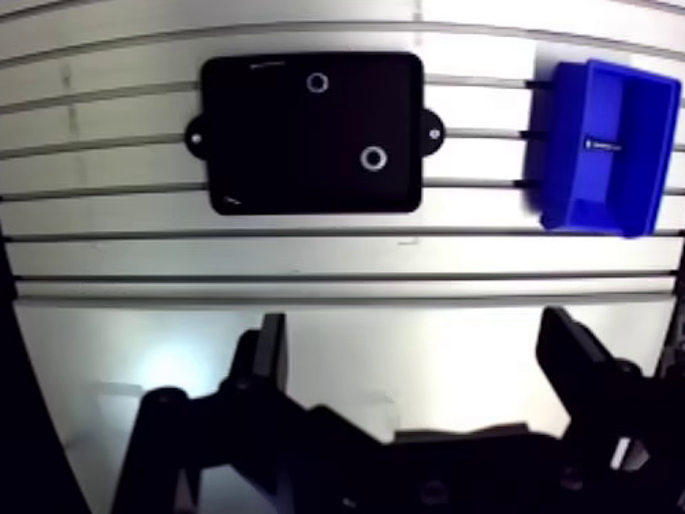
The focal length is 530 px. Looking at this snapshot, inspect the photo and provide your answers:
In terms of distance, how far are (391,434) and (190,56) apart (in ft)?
1.555

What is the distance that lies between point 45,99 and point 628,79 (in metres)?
0.593

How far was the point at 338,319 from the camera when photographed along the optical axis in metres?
0.547

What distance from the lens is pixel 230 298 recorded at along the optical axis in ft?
1.800

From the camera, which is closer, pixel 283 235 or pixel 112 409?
pixel 283 235

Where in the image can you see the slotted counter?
(334, 253)

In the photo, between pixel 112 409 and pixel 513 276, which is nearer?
pixel 513 276

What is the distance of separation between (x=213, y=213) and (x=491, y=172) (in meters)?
0.277

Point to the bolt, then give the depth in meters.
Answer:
(600, 144), 0.474 meters

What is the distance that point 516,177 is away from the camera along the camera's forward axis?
19.57 inches

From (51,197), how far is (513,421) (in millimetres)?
600

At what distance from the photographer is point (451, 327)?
21.68 inches

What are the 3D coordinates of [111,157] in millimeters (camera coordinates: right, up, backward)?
(-232, 101, -487)

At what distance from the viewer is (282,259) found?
532 mm

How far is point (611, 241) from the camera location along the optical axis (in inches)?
20.60

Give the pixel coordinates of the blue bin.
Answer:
(557, 178)

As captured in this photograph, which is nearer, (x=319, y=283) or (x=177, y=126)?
(x=177, y=126)

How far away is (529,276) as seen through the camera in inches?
21.35

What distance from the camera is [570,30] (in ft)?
1.441

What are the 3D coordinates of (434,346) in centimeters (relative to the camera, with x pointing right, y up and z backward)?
(10.0, -9.7, -56.0)
